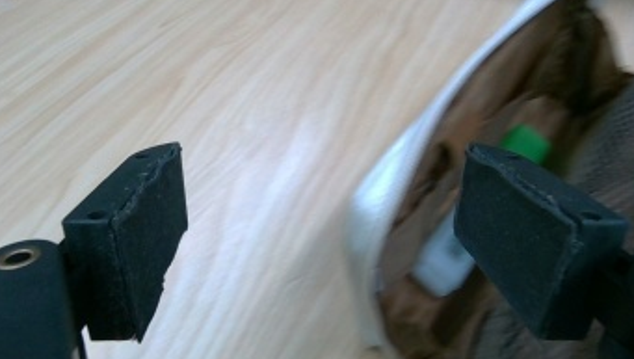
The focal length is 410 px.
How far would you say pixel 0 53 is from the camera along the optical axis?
1.090 ft

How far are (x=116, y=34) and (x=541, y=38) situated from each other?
0.324 meters

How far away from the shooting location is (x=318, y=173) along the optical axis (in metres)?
0.259

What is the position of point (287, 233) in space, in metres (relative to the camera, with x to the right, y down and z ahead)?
(-0.018, 0.032, 0.236)

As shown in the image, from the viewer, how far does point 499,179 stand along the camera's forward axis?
9.2cm

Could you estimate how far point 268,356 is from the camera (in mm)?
200

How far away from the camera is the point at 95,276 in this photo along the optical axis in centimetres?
7.2

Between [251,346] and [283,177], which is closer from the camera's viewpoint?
[251,346]

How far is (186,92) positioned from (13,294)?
0.262m

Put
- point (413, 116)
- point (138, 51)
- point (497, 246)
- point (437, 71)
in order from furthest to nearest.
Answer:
point (138, 51), point (437, 71), point (413, 116), point (497, 246)

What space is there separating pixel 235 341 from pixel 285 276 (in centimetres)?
4.2

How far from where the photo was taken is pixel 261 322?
0.685 ft

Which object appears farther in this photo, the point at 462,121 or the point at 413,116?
the point at 413,116

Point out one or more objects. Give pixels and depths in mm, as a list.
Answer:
- open pencil case (476, 110): 175 mm

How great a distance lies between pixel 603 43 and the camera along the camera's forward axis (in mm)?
236

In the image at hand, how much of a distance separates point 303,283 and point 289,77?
0.162 meters

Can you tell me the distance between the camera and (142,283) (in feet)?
0.262

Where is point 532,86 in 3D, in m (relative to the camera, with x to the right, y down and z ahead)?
(0.131, -0.057, 0.253)
